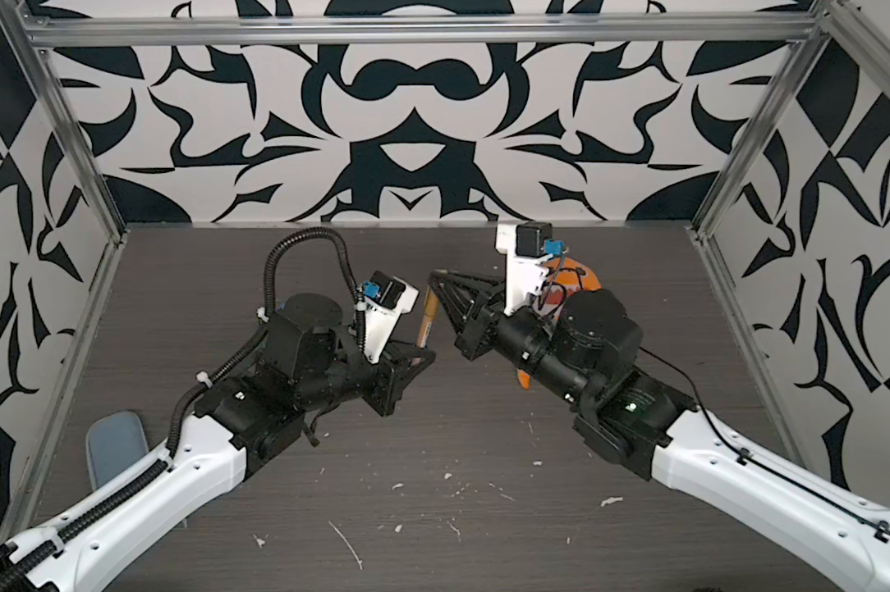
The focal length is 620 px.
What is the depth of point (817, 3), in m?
0.947
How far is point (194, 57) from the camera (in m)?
1.017
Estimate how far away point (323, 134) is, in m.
1.152
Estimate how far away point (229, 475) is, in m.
0.535
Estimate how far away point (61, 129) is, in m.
1.091
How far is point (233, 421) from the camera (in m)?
0.556
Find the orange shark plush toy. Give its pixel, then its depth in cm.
(569, 275), 104.3 cm
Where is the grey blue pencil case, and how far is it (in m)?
(107, 434), 0.924 m
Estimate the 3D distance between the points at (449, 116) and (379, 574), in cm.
75.8
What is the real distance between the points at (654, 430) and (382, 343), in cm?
27.4
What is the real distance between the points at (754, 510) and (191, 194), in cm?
107.7
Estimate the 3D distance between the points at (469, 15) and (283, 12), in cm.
28.7
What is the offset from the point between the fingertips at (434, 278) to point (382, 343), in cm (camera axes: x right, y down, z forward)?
-5.9, 7.0, -4.4
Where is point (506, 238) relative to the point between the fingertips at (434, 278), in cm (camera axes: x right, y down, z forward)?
6.4, -3.8, -8.8
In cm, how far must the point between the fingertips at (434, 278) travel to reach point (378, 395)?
14.6
